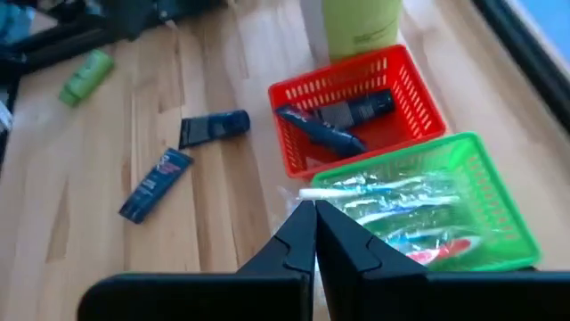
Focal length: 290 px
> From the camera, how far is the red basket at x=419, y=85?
0.285 meters.
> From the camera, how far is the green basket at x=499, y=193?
0.234 meters.
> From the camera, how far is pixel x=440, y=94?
0.333 meters.
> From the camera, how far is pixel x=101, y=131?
0.427 meters.
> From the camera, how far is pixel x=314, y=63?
0.386 meters.
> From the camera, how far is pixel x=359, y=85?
0.338 meters.
